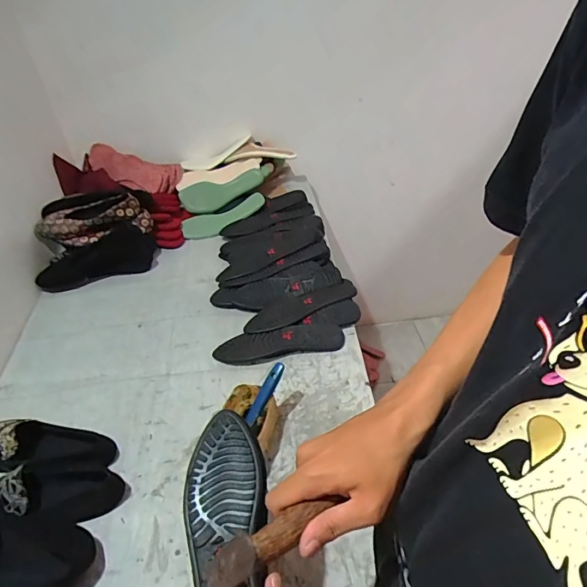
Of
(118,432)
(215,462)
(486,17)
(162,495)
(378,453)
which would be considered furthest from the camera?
(486,17)

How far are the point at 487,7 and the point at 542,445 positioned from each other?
1.22 meters

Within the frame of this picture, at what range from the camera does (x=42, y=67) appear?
2.681ft

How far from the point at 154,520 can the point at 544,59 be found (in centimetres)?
145.2

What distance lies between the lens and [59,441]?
659 mm

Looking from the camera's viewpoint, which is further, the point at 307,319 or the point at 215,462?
the point at 307,319

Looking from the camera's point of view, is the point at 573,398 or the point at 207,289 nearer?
the point at 573,398

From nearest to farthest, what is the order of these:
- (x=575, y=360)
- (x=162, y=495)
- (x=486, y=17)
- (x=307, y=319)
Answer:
(x=575, y=360) → (x=162, y=495) → (x=307, y=319) → (x=486, y=17)

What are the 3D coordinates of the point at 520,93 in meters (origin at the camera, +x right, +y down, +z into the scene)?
(0.669, -0.590, 1.266)

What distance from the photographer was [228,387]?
0.76 m

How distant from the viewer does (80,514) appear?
598 mm

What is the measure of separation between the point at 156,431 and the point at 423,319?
1.31 meters

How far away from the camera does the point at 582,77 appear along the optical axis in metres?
0.23

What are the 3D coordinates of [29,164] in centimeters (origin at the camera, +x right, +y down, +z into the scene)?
(-65.1, -31.8, 105.6)

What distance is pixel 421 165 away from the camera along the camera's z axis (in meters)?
1.34

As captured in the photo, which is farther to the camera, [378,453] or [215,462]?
[215,462]

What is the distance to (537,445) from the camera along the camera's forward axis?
0.736 feet

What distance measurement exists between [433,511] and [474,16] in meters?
1.20

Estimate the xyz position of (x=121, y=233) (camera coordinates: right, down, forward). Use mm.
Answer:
(-405, -141, 1009)

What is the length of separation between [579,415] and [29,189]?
48.68 inches

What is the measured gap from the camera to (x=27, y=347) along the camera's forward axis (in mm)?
854

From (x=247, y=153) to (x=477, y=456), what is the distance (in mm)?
1085

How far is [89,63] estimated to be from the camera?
2.768ft
